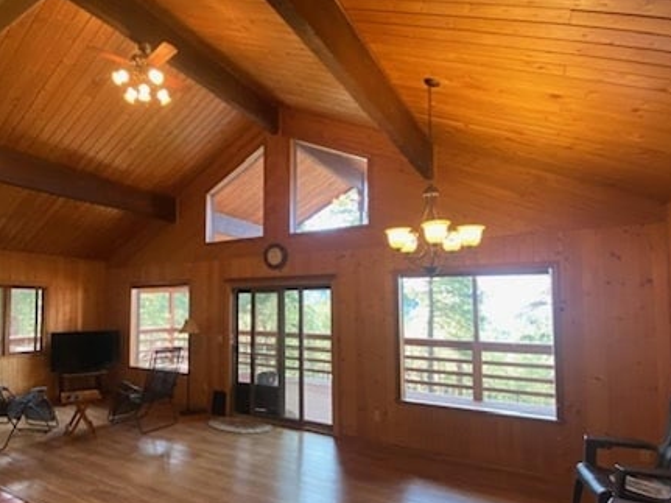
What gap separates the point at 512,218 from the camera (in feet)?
15.1

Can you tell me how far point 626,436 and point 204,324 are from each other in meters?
5.08

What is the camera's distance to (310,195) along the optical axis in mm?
6054

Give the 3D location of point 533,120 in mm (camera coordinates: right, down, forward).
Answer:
(1295, -862, 3292)

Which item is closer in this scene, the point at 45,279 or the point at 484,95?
the point at 484,95

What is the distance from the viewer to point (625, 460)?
4002 millimetres

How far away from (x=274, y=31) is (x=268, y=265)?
313 centimetres

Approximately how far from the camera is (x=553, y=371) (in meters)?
4.41

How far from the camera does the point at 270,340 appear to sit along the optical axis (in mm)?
5979

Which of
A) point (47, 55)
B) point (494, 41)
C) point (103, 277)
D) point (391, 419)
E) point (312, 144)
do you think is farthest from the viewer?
point (103, 277)

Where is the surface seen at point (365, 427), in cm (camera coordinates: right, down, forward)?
(32, 207, 510)

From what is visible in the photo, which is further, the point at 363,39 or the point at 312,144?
the point at 312,144

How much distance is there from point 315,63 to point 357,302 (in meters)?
2.64

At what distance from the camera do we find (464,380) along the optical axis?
15.8 feet

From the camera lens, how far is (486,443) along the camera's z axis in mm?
4482

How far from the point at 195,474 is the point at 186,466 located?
24 centimetres

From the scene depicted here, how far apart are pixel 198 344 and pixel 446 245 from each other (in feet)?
14.9

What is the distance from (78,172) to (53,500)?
3.97 metres

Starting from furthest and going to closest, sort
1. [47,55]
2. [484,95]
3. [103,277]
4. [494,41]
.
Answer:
[103,277]
[47,55]
[484,95]
[494,41]

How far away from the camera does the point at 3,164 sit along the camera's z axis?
4567mm

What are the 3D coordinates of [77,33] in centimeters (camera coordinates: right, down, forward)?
(-243, -203, 398)

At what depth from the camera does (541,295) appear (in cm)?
454

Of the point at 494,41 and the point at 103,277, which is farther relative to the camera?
the point at 103,277
